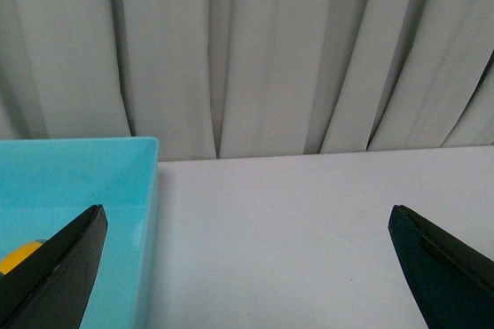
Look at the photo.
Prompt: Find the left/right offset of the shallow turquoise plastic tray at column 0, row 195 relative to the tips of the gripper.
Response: Left: 10.7 inches.

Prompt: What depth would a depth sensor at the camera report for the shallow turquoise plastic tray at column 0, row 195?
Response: 17.5 inches.

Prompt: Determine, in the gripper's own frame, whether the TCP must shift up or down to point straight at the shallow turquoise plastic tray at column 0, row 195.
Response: Down.

